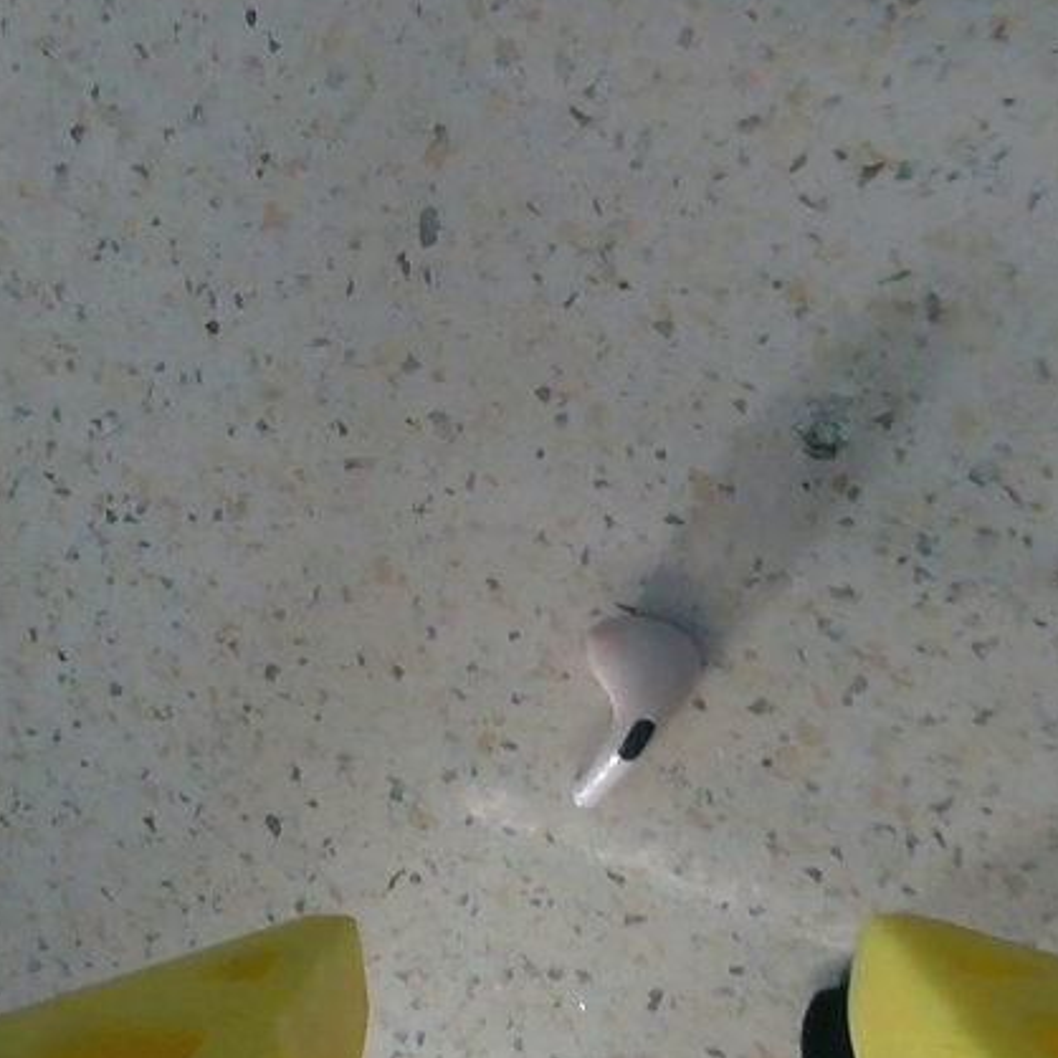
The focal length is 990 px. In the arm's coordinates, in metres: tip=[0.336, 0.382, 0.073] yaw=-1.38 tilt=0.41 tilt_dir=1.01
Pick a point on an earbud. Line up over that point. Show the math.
Earbud: pixel (636, 689)
Spot straight below the gripper: (722, 759)
Error right in the image ≈ -0.012 m
Error up in the image ≈ 0.011 m
Image right, in the arm's axes = (cos(yaw), sin(yaw)) = (cos(-1.38), sin(-1.38)) = (0.190, -0.982)
Image up, in the arm's axes = (-sin(yaw), cos(yaw)) = (0.982, 0.190)
Move = error right * image right + error up * image up = -0.012 * (0.190, -0.982) + 0.011 * (0.982, 0.190) = (0.009, 0.014) m
Goal = tip + move = (0.336, 0.382) + (0.009, 0.014) = (0.345, 0.396) m
Length of the move = sqrt(0.009^2 + 0.014^2) = 0.017 m
Lined up before the move (within 0.02 m)? 0.017 < 0.02, so yes
